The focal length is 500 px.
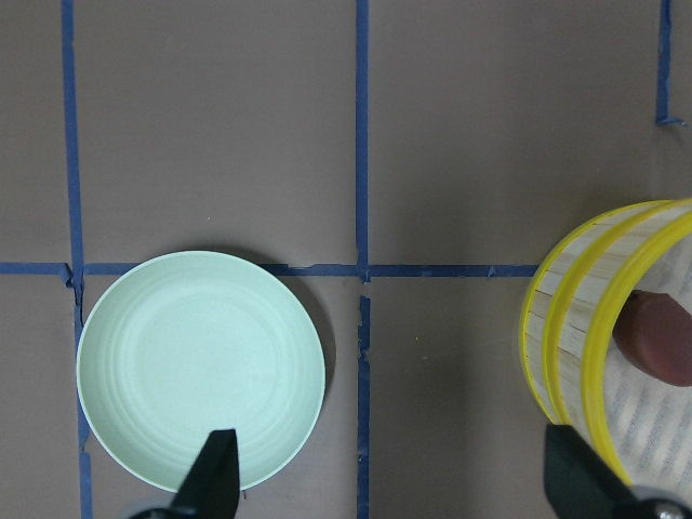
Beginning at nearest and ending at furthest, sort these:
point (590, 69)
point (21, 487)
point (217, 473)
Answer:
point (217, 473) → point (590, 69) → point (21, 487)

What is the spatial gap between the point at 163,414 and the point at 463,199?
0.313 meters

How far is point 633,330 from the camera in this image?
1.037ft

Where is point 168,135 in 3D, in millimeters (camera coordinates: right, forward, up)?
(-151, 418, 105)

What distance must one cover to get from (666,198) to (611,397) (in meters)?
0.185

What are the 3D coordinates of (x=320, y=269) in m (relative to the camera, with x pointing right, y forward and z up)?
(-0.024, 0.424, -0.007)

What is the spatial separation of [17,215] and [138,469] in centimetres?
23.7

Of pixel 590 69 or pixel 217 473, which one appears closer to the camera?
pixel 217 473

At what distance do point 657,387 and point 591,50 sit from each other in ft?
0.881

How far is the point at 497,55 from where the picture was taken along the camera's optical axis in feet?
1.349

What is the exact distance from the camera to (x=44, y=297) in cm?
42.9

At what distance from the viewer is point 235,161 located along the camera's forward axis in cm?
41.9

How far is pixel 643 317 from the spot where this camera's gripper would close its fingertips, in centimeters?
23.0

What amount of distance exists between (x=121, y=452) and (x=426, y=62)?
40.8cm

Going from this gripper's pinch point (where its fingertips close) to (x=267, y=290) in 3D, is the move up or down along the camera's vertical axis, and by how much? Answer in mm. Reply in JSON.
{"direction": "up", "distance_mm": 34}

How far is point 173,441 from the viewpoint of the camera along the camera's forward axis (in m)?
0.429

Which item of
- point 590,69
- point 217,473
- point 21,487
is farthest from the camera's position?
point 21,487

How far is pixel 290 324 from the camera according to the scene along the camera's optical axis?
417mm

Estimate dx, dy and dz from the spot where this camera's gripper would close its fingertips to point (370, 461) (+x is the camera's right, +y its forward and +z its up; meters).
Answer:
(0.006, 0.275, -0.116)

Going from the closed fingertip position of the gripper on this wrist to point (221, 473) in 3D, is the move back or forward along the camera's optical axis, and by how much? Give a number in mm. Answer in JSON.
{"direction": "back", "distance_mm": 31}

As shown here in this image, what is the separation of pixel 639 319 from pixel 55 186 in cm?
45.3

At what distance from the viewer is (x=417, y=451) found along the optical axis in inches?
17.10

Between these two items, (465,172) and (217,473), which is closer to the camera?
(217,473)

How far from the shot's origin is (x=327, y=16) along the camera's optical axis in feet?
1.348

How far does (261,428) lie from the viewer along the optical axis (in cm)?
42.8

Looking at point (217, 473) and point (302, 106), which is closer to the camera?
point (217, 473)

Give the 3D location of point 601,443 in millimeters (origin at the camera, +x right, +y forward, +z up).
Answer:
(158, 312, -114)
